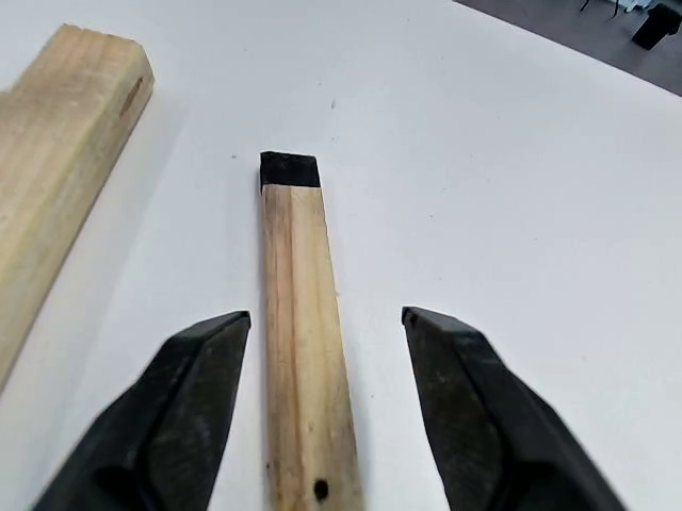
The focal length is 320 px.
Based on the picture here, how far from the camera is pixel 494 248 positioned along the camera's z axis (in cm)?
17.6

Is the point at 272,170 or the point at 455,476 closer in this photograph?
the point at 455,476

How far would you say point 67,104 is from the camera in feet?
0.430

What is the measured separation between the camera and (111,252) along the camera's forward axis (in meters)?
0.132

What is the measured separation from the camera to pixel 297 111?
0.191 metres

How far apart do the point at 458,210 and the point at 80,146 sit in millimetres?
179

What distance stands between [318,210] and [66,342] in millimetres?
106

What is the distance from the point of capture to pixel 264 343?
12.8 centimetres

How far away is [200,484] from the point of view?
0.070m

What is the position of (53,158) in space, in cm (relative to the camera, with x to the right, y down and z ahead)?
(-10.5, -4.6, 11.9)

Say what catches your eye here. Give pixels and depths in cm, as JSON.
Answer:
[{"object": "short black-tipped crossbar", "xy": [304, 352], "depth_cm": 11.5}]

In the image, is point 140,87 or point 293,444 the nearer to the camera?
point 293,444

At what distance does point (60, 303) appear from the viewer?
4.68 inches

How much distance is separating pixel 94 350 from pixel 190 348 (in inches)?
2.82

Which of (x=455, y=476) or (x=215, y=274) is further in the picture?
(x=215, y=274)

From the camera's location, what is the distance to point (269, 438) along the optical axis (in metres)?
0.111

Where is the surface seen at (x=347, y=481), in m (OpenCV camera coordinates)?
(0.003, 0.062, 0.100)

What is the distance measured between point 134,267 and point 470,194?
0.177 m
